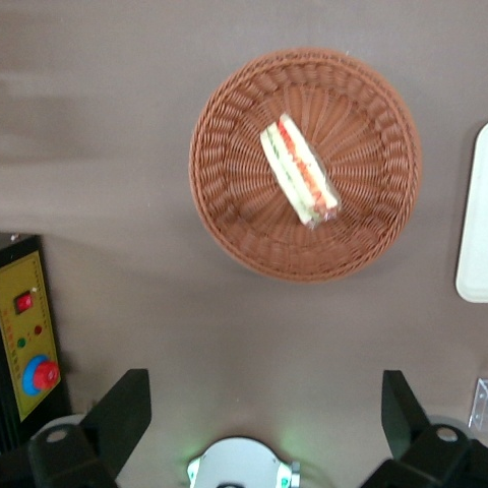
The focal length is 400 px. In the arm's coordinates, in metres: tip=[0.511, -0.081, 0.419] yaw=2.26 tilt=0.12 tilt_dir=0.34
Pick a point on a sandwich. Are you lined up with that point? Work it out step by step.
Sandwich: at (298, 169)
Going straight down, the gripper lands at: (300, 205)
Gap right in the image ≈ 0.002 m
Gap up in the image ≈ 0.059 m
Image right, in the arm's axes = (cos(yaw), sin(yaw)) = (cos(2.26), sin(2.26)) = (-0.636, 0.772)
Image up, in the arm's axes = (-sin(yaw), cos(yaw)) = (-0.772, -0.636)
Move = gap right × image right + gap up × image up = 0.002 × (-0.636, 0.772) + 0.059 × (-0.772, -0.636) = (-0.047, -0.036) m
New position = tip + move = (0.511, -0.081) + (-0.047, -0.036) = (0.464, -0.117) m
Length of the move = √((-0.047)² + (-0.036)²) = 0.059 m
Lined up (within 0.02 m)? 0.059 ≥ 0.02, so no
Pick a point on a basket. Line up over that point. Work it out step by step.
Basket: at (226, 203)
Going straight down, the gripper lands at: (300, 205)
Gap right in the image ≈ -0.102 m
Gap up in the image ≈ 0.007 m
Image right, in the arm's axes = (cos(yaw), sin(yaw)) = (cos(2.26), sin(2.26)) = (-0.636, 0.772)
Image up, in the arm's axes = (-sin(yaw), cos(yaw)) = (-0.772, -0.636)
Move = gap right × image right + gap up × image up = -0.102 × (-0.636, 0.772) + 0.007 × (-0.772, -0.636) = (0.059, -0.083) m
New position = tip + move = (0.511, -0.081) + (0.059, -0.083) = (0.570, -0.164) m
Length of the move = √(0.059² + (-0.083)²) = 0.102 m
Lined up to begin with (within 0.02 m)? 0.102 ≥ 0.02, so no
